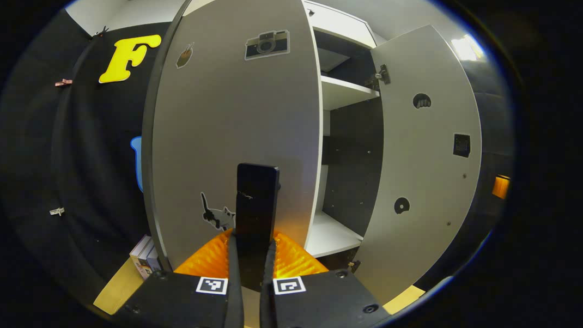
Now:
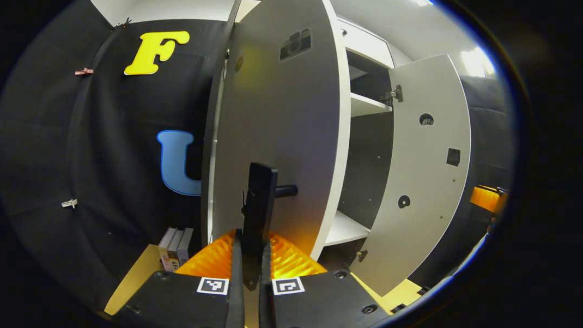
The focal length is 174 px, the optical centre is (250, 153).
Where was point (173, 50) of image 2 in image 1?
[145, 54]
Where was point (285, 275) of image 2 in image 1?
on the gripper
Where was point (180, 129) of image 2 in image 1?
hidden
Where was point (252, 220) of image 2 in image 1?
moved
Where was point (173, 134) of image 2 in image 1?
hidden
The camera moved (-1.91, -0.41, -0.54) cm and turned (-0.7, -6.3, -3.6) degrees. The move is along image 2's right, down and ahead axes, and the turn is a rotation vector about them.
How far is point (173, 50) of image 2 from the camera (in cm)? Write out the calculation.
Same point in image 1: (145, 54)
Lens distortion: too large to triangulate
Estimated depth ≈ 51.0 cm
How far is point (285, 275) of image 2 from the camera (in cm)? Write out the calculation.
Same point in image 1: it moves with the camera, so can't triangulate
Estimated depth ≈ 6.4 cm
